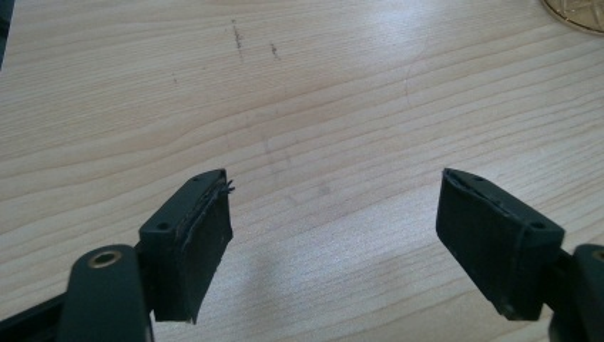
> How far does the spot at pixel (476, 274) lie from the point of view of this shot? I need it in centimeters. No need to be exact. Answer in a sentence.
The spot at pixel (476, 274) is at a depth of 8 centimeters.
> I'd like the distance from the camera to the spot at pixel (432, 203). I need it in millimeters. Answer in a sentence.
Looking through the camera, the spot at pixel (432, 203) is about 144 millimeters away.
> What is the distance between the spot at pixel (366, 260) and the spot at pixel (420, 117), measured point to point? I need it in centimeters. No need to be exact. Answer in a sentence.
The straight-line distance between the spot at pixel (366, 260) and the spot at pixel (420, 117) is 8 centimeters.
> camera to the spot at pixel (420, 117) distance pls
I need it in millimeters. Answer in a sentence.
Along the camera's viewing axis, the spot at pixel (420, 117) is 167 millimeters out.
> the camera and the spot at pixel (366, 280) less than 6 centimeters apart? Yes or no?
No
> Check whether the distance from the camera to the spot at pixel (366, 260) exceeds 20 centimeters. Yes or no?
No
